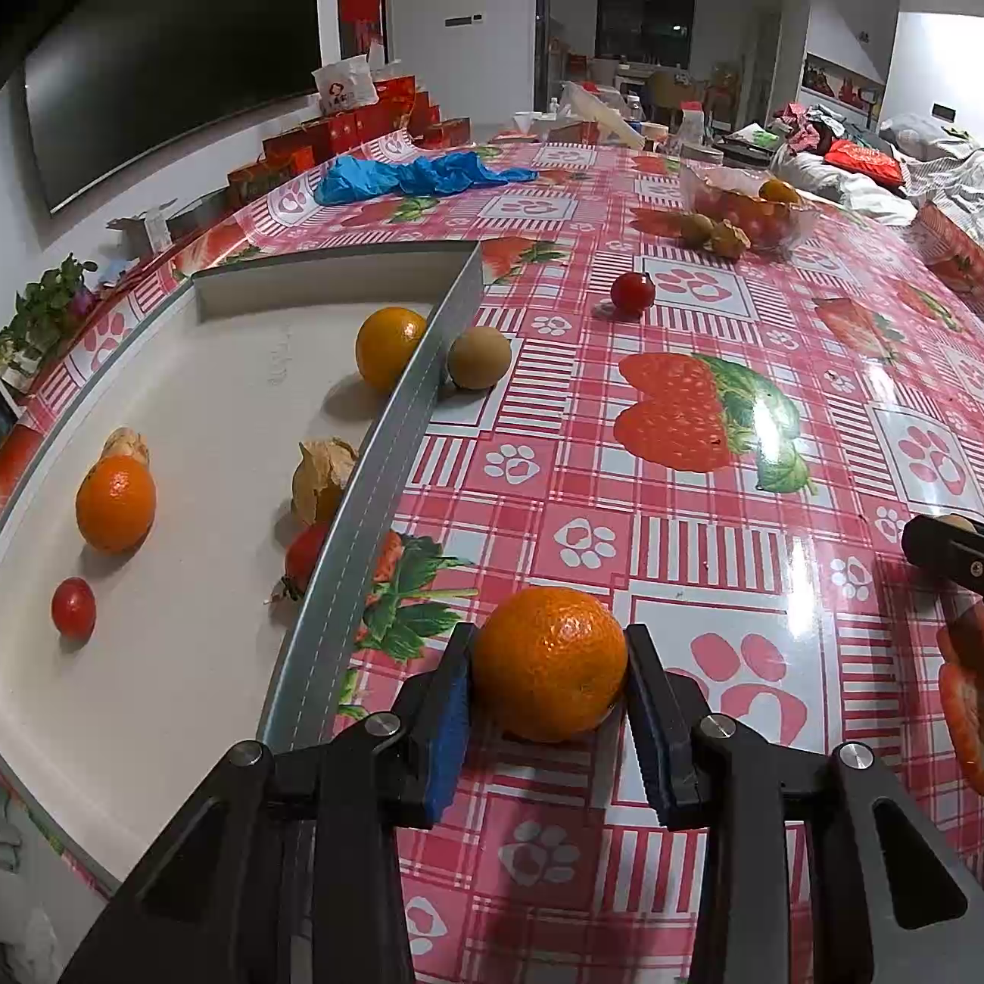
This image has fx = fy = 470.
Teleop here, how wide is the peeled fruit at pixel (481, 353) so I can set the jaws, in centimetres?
About 2.5 centimetres, judging by the image.
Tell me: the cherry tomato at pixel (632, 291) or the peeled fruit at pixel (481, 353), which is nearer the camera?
The peeled fruit is nearer.
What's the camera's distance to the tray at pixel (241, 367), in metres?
0.198 metres or so.
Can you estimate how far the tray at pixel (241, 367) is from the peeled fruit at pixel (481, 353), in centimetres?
Roughly 13.9 centimetres.
